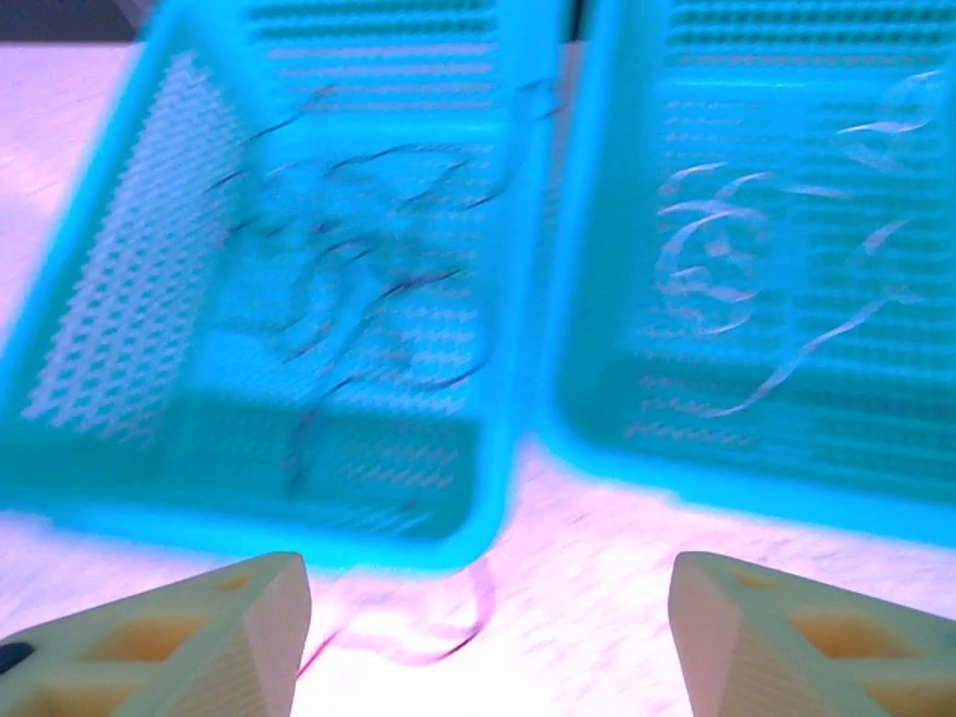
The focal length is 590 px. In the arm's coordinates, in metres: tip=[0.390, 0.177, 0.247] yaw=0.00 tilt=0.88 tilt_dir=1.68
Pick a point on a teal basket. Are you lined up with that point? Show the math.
Teal basket: at (303, 157)
Where the gripper would land, going straight down: (545, 609)
Gap right in the picture ≈ -0.167 m
Gap up in the picture ≈ 0.316 m
Picture right, in the arm's axes = (cos(yaw), sin(yaw)) = (cos(0.00), sin(0.00)) = (1.000, 0.000)
Picture up, in the arm's axes = (-sin(yaw), cos(yaw)) = (0.000, 1.000)
Move = gap right × picture right + gap up × picture up = -0.167 × (1.000, 0.000) + 0.316 × (0.000, 1.000) = (-0.167, 0.316) m
New position = tip + move = (0.390, 0.177) + (-0.167, 0.316) = (0.223, 0.493) m
Distance to move = √((-0.167)² + 0.316²) = 0.357 m
Lined up (within 0.02 m)? 0.357 ≥ 0.02, so no
